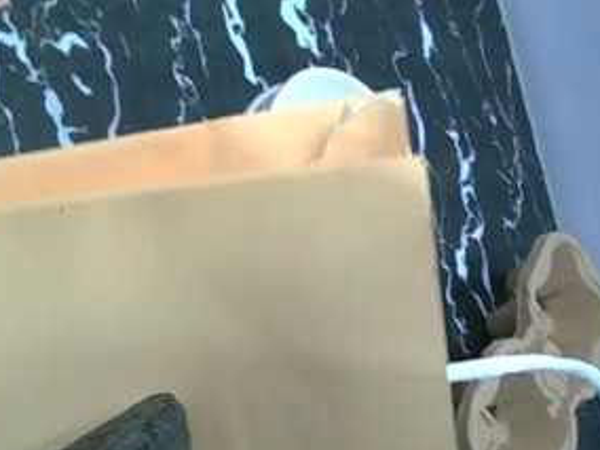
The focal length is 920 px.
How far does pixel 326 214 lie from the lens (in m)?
0.14

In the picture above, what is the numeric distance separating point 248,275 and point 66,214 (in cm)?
2.8

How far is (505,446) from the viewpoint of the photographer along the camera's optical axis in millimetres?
591

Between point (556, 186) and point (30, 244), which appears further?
point (556, 186)

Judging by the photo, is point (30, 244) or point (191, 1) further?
point (191, 1)

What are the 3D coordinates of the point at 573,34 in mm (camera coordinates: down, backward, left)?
(-157, -751, -228)

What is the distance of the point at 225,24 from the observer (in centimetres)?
52.7

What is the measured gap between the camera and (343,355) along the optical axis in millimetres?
148

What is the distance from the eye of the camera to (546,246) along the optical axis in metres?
0.62

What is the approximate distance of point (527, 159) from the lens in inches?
28.15

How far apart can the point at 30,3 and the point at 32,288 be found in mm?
331

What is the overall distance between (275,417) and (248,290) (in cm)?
2.2

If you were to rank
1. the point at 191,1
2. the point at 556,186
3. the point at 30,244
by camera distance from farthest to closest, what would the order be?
the point at 556,186, the point at 191,1, the point at 30,244

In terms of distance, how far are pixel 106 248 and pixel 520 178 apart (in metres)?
0.60

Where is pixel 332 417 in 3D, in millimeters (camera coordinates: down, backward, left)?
(32, -150, -6)

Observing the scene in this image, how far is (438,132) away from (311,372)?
1.672 ft

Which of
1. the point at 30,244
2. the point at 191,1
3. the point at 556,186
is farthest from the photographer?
the point at 556,186

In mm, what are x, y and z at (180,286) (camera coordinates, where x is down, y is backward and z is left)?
(10, -145, 18)

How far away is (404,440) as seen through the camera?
0.15 metres

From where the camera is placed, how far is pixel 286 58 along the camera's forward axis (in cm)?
55.3

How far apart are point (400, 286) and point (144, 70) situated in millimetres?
358

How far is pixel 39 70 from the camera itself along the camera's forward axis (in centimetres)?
44.0
